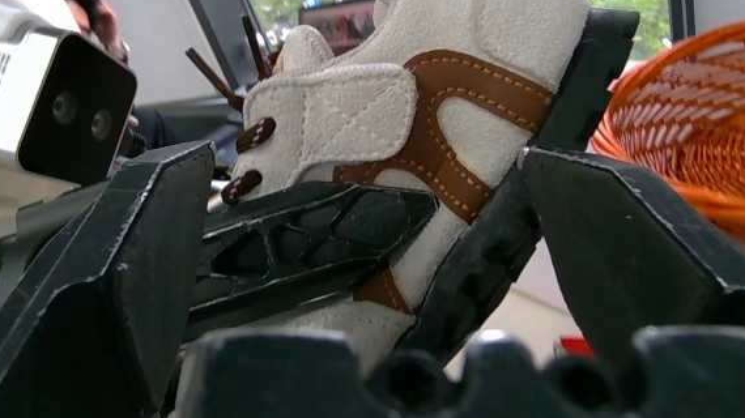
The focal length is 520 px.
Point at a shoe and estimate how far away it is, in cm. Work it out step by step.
Position in the image: (434, 106)
Endpoints: (269, 77), (532, 213)
Size in pixels = √((532 − 269)² + (213 − 77)²) = 296 px
Physical size ≈ 6.6 cm
Distance = focal length × physical size ÷ size in pixels = 520 × 6.6 ÷ 296 = 11.6 cm
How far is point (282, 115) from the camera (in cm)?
11.9
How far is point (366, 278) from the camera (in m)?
0.113
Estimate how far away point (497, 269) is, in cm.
11.4
